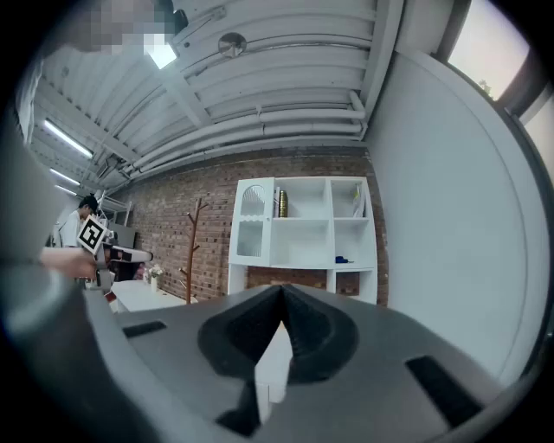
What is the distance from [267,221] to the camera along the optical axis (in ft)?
2.900

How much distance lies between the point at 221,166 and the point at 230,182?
13.16 inches

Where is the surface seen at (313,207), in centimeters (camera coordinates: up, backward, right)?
(11.9, -111.0, 29.0)

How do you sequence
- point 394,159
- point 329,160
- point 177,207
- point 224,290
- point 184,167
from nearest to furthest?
point 394,159, point 224,290, point 329,160, point 177,207, point 184,167

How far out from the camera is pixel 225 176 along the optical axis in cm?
146.3

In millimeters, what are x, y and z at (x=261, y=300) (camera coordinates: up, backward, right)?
(-52, -77, -12)

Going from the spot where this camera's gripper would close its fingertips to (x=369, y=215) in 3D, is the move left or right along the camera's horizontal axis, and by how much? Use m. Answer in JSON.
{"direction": "right", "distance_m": 0.612}

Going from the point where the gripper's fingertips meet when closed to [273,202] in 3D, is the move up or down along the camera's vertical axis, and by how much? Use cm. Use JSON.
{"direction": "up", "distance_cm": 18.0}

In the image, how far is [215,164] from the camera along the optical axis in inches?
60.86

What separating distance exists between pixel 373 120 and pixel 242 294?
1.798 metres

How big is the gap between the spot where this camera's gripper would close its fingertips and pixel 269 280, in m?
1.101

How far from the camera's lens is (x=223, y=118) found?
1.356 meters

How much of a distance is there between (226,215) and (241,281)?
68.6 cm

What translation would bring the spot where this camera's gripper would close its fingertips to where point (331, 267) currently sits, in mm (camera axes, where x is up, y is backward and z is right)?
(-240, -652, 323)

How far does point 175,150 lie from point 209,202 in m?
1.003

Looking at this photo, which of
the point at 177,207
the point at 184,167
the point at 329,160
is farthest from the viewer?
the point at 184,167

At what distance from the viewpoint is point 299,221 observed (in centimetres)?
91.8

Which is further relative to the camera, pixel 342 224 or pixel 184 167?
pixel 184 167

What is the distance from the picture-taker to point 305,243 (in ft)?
3.463

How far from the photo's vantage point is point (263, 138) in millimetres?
1336

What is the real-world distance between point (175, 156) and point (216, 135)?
2.442 ft

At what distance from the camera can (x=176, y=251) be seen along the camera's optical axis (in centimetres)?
133.0

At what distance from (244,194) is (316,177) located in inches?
21.90

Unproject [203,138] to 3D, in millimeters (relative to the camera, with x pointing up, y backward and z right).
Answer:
(1015, -1304, -935)

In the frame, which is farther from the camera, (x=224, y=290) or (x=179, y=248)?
(x=179, y=248)

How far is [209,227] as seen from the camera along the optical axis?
132.0 cm

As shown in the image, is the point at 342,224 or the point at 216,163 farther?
the point at 216,163
